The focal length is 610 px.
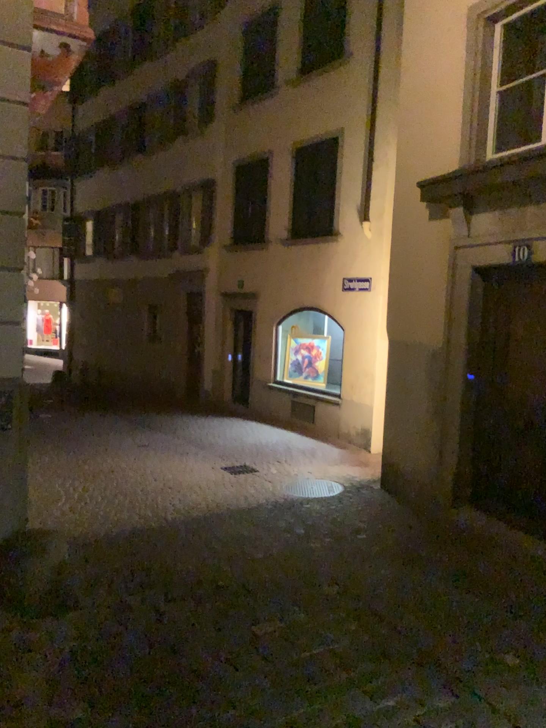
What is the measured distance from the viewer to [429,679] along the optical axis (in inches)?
116

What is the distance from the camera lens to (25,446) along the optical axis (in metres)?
3.63

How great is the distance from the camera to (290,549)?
468 cm

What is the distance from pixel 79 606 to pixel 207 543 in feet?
4.28

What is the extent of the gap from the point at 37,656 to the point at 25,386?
59.0 inches

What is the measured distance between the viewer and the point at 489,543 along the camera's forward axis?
15.8 ft

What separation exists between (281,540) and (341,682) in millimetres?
1999

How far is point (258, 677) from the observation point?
2.90 m

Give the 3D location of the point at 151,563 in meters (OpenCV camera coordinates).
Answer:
(-0.87, 1.49, 4.37)

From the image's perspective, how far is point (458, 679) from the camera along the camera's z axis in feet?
9.66

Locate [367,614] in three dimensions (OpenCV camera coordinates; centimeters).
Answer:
(56, 153, 360)

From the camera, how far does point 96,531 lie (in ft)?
16.2

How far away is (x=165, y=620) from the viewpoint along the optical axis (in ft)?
11.5

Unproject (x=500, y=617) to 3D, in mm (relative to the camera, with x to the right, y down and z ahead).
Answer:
(1360, 1553, 3619)

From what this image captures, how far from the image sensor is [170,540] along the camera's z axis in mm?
4809
